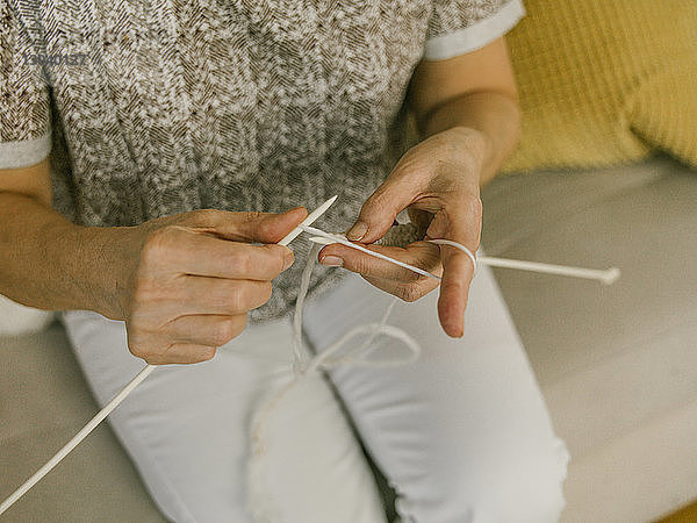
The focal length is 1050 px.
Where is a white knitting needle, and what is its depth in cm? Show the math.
Location: (482, 259)
Opposite edges: (310, 241), (617, 278)
Size in the image = sqrt((617 - 310)^2 + (278 - 241)^2) = 309 px
True size ≈ 24.0 cm
Distance from the camera = focal length * true size / size in the image = 1050 * 24.0 / 309 = 81.6 cm
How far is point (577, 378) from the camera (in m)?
1.007
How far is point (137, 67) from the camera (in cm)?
79.0
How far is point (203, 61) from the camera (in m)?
0.803
